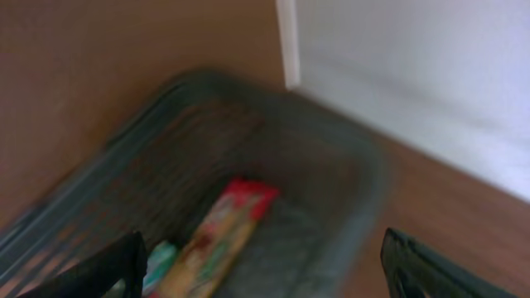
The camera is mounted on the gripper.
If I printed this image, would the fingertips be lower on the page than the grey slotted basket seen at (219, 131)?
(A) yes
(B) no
A

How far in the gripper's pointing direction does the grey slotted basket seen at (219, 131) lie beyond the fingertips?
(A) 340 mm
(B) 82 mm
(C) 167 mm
A

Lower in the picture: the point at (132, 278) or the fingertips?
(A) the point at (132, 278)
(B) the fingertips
A

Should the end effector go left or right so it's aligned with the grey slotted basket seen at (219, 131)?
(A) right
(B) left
B

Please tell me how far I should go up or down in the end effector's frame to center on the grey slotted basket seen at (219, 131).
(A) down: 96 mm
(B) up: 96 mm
A

